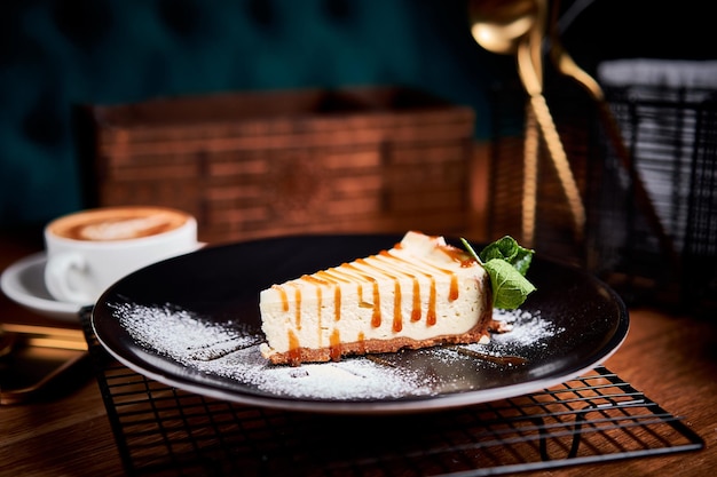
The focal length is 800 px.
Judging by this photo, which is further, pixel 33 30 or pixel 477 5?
pixel 33 30

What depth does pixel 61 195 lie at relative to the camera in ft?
4.80

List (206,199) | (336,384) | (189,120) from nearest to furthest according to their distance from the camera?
(336,384), (206,199), (189,120)

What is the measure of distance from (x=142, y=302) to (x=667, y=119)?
52 cm

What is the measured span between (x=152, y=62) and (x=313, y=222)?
0.58 meters

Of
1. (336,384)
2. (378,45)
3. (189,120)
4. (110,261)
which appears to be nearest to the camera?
(336,384)

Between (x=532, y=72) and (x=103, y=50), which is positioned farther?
(x=103, y=50)

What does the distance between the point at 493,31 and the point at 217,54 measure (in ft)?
2.68

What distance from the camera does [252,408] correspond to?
1.87ft

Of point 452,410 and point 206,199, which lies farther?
point 206,199

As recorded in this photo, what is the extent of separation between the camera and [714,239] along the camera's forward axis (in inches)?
30.3

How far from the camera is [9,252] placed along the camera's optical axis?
110cm

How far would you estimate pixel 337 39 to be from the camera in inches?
63.6

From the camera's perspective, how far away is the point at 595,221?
857mm

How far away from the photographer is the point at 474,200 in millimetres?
1281

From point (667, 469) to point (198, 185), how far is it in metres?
0.70

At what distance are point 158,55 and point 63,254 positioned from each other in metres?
0.83

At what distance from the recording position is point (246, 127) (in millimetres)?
1039

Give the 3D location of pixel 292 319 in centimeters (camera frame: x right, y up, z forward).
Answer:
(-5, -6, 60)

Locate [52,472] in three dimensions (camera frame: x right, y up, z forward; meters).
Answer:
(-0.20, -0.16, 0.53)

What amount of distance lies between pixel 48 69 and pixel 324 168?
61 centimetres

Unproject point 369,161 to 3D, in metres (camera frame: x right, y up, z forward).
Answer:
(0.01, 0.10, 1.10)

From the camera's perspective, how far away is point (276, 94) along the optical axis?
137cm
